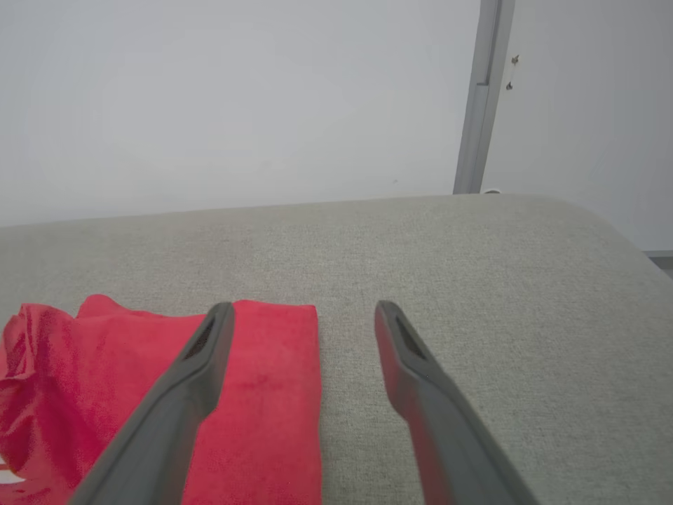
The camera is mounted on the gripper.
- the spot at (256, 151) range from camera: 59cm.
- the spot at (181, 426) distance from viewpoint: 7cm.
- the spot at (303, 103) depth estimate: 55cm.
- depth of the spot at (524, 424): 21cm.
